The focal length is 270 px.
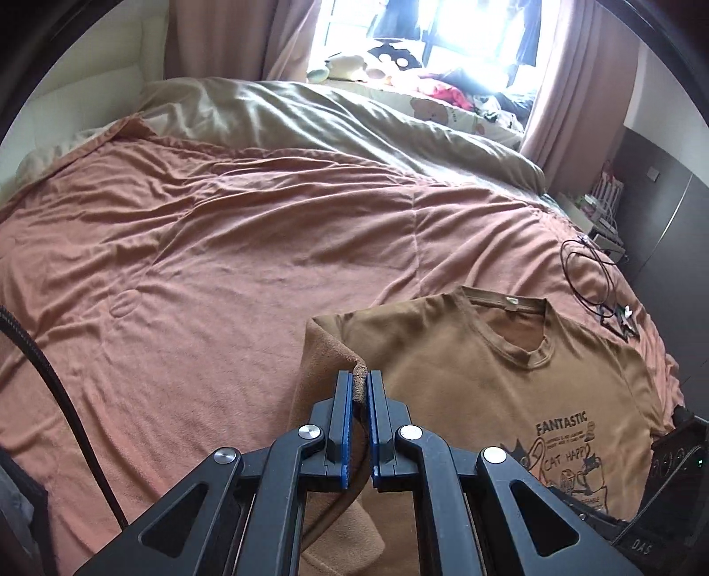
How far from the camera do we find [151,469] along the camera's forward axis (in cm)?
15.1

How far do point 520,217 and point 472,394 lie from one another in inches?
19.48

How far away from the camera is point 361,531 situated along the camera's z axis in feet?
0.501

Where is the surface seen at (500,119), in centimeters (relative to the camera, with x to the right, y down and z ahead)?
(79.3, -103.0, 107.6)

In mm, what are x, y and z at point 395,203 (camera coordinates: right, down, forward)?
(67, -180, 443)

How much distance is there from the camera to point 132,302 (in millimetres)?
261

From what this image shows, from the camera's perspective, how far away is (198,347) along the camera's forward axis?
9.76 inches

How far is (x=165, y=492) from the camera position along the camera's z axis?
141 millimetres

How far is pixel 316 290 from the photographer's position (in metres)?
0.332

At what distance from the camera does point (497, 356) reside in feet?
0.978

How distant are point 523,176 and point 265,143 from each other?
849 millimetres

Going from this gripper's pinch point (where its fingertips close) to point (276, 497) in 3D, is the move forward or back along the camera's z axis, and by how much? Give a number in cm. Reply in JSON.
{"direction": "back", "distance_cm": 8.2}

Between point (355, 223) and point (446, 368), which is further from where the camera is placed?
point (355, 223)

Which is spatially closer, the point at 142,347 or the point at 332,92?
the point at 142,347

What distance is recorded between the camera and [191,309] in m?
0.276

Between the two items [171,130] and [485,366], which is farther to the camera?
[171,130]

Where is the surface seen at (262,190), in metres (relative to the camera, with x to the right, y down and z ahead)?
(-0.158, -0.197, 0.410)

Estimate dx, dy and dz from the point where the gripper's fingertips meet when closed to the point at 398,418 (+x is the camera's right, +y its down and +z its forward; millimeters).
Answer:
(14, 2, -45)

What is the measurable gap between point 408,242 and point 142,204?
0.478m

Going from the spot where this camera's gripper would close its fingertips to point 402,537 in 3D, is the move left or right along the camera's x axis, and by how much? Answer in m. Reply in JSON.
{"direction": "right", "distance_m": 0.036}

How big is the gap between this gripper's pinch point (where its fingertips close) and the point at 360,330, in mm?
153

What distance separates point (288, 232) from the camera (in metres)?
0.374

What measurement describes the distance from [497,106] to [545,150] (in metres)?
0.377

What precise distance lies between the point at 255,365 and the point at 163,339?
4.51 inches

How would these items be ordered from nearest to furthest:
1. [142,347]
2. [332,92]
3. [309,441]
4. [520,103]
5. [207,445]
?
[309,441]
[207,445]
[142,347]
[332,92]
[520,103]

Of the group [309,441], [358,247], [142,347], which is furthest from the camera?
[358,247]

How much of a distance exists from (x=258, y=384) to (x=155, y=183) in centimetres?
46.3
